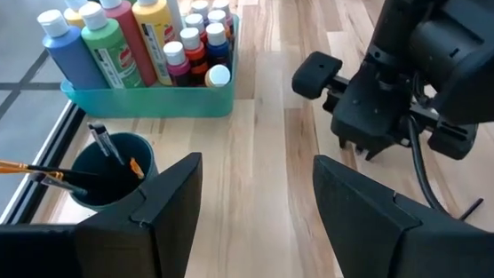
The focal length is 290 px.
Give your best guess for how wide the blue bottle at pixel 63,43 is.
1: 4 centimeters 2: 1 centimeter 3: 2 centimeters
1
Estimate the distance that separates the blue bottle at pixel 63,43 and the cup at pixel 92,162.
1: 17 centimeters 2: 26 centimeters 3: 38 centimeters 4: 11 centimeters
1
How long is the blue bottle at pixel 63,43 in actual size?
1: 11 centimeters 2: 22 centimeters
1
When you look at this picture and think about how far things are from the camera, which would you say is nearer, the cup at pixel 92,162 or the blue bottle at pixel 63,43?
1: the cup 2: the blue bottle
1
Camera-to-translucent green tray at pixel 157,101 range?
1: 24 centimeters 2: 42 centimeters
2
